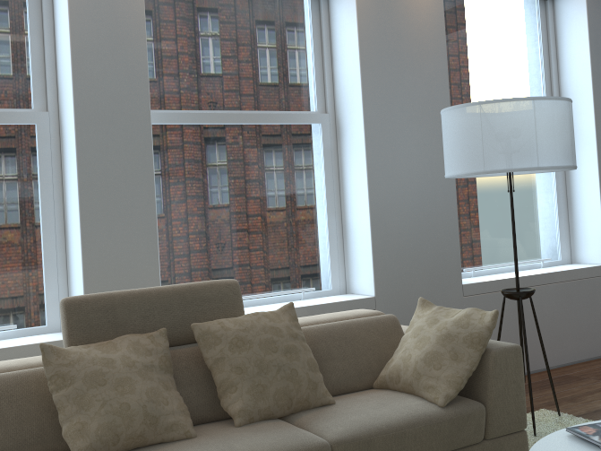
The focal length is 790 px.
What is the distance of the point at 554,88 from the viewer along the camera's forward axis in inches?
241

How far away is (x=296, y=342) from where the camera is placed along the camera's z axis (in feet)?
11.5

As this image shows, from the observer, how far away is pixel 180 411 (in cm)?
315

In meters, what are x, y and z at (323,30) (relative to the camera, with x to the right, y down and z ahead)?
(0.15, -1.26, 5.11)

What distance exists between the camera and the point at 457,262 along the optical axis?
17.1ft

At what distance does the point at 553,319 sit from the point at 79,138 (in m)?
3.50

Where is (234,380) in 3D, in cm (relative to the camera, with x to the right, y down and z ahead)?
(-27, 63, 330)

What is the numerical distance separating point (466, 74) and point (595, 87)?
1019 mm

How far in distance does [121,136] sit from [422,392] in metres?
1.99

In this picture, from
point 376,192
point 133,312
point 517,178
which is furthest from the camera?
point 517,178

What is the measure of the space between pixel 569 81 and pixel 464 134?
2463mm

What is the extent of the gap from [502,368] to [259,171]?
2.07m

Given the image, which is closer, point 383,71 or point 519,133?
point 519,133

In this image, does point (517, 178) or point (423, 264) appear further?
point (517, 178)

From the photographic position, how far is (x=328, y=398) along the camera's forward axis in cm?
345

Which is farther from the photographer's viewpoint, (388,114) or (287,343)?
(388,114)

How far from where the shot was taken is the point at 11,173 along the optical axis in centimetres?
420

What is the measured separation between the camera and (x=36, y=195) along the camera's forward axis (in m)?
4.25

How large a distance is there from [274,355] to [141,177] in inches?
52.7

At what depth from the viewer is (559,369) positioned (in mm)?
5562

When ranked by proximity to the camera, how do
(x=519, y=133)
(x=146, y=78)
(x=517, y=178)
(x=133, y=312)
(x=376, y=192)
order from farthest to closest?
(x=517, y=178) > (x=376, y=192) > (x=146, y=78) > (x=519, y=133) > (x=133, y=312)

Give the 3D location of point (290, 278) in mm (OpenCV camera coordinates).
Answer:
(-60, 328, 4981)

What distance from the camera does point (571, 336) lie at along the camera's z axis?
5702mm
